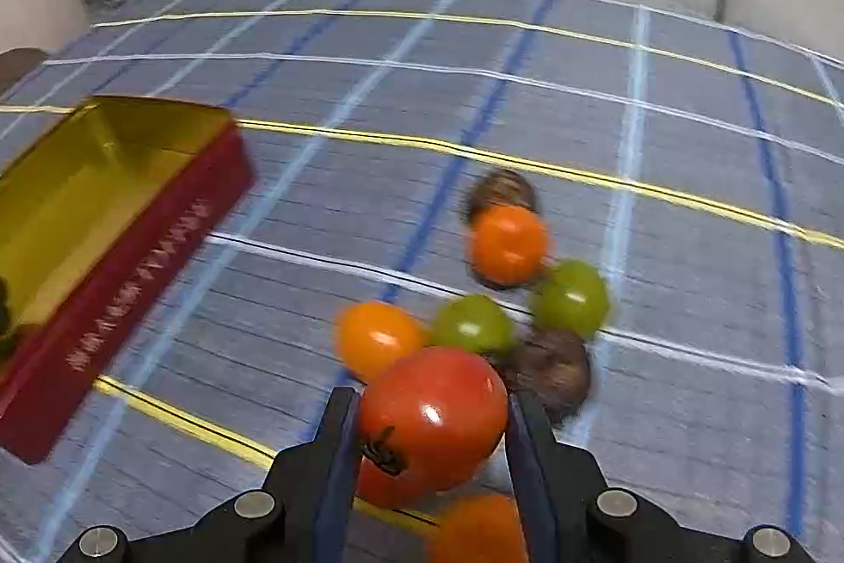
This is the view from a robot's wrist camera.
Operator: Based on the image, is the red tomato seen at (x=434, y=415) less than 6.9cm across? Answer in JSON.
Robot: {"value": true}
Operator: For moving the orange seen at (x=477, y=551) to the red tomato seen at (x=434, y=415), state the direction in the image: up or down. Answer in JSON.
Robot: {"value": "up"}
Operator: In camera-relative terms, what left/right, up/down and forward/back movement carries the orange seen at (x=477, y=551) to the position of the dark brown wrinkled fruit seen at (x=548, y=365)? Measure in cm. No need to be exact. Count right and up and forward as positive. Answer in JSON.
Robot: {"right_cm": 3, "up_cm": 5, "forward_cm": 5}
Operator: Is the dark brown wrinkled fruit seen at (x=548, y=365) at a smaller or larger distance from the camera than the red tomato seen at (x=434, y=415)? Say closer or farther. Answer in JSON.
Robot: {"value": "farther"}
